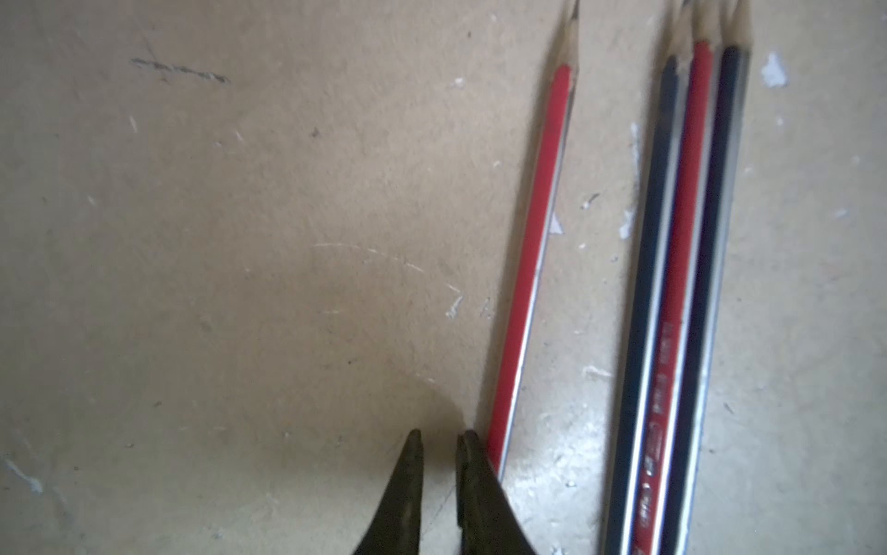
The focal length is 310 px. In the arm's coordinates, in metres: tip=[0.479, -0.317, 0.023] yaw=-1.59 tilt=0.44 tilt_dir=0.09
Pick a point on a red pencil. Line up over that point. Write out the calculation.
Red pencil: at (561, 89)
Spot straight below the gripper: (442, 443)
Offset right in the picture ≈ 0.035 m
Offset up in the picture ≈ 0.100 m
Picture right, in the arm's axes = (cos(yaw), sin(yaw)) = (cos(-1.59), sin(-1.59)) = (-0.019, -1.000)
Picture up, in the arm's axes = (-sin(yaw), cos(yaw)) = (1.000, -0.019)
Move = offset right × picture right + offset up × picture up = 0.035 × (-0.019, -1.000) + 0.100 × (1.000, -0.019) = (0.099, -0.037) m
Goal = tip + move = (0.479, -0.317) + (0.099, -0.037) = (0.578, -0.354) m
Length of the move = √(0.099² + (-0.037)²) = 0.106 m
Lined up already (within 0.02 m)? 0.106 ≥ 0.02, so no
